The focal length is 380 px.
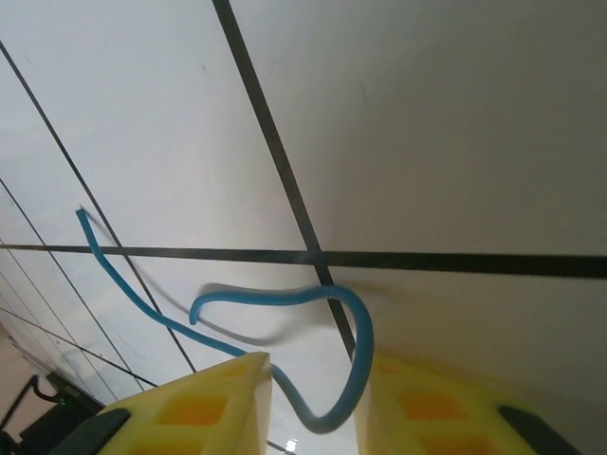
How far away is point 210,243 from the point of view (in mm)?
109

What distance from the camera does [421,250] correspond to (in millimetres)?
69

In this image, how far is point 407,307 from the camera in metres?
0.078

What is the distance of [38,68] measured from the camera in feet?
0.379

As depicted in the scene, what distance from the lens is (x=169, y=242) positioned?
123mm

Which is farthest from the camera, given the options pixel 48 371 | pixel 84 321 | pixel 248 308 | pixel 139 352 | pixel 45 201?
pixel 48 371

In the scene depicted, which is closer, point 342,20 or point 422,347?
point 342,20

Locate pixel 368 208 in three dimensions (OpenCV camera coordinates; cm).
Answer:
(1.2, -0.4, 7.1)

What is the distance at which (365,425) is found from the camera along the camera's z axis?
0.254 ft

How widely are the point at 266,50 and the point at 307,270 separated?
1.90 inches

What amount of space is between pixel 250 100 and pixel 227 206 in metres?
0.031

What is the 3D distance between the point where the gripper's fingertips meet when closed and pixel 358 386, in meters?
0.017

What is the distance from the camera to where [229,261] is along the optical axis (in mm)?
108

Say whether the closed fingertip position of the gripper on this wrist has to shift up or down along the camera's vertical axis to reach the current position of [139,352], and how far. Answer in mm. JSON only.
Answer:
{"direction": "down", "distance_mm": 34}

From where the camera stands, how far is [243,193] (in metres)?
0.089

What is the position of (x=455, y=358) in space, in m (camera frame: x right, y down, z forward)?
(0.032, 0.026, 0.077)

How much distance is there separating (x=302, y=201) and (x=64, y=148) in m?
0.105

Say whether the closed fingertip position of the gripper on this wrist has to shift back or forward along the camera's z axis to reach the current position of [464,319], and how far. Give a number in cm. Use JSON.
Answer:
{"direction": "back", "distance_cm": 2.2}

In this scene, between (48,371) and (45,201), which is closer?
(45,201)

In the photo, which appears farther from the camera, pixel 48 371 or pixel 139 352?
pixel 48 371

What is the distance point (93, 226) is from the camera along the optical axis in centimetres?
15.5

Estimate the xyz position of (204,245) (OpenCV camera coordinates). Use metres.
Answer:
(-0.029, 0.004, 0.112)

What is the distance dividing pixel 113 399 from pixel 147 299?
0.259 metres

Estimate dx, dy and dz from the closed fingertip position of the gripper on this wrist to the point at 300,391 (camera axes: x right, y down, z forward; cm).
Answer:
(-0.3, 1.9, 3.1)

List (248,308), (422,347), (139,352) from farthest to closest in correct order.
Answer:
(139,352) → (248,308) → (422,347)

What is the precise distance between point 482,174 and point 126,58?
83 millimetres

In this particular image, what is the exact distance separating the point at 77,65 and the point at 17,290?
0.336 metres
